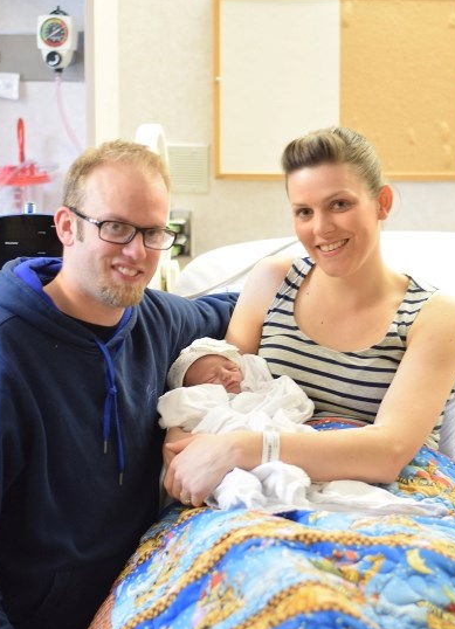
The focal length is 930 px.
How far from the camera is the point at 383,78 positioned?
3.16 metres

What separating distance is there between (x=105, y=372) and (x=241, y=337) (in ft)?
1.62

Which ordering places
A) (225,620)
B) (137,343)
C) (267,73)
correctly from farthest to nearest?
(267,73) → (137,343) → (225,620)

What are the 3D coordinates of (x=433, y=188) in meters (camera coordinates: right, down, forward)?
(0.72, -0.44, 3.25)

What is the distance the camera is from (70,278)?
5.20 feet

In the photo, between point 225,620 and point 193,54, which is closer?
point 225,620

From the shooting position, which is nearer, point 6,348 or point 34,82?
point 6,348

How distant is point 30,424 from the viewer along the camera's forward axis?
4.82 feet

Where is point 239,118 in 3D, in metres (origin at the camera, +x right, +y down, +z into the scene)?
(0.04, -0.68, 3.21)

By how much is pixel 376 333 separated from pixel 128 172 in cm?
63

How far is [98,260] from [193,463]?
0.39 meters

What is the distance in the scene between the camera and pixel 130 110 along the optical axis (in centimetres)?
324

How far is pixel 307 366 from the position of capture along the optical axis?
1.94m

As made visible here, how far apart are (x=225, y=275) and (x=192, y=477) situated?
1.12 metres

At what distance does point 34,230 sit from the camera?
84.7 inches

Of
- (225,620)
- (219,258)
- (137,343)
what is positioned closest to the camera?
(225,620)

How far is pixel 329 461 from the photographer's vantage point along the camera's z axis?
65.6 inches

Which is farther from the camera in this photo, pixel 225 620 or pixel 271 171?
pixel 271 171

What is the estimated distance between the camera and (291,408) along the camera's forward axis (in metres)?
1.85

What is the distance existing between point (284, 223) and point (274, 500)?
6.03ft

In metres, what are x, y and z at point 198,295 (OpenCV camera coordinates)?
(-0.08, -0.05, 2.55)

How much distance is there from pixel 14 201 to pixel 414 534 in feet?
7.46

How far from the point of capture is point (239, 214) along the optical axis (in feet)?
10.8
